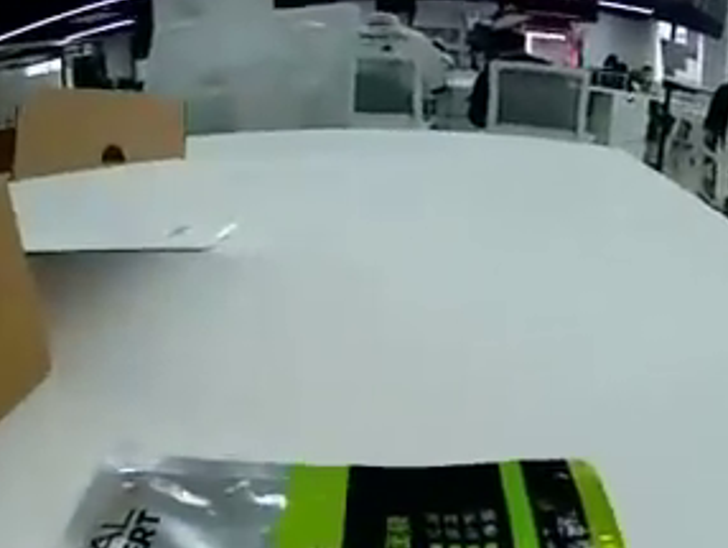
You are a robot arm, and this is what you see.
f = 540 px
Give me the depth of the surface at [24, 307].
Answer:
7.9 in
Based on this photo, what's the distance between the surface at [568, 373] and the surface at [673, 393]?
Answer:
1.9 in
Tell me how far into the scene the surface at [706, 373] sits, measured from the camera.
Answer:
8.1 in
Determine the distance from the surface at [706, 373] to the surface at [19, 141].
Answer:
12.4 in
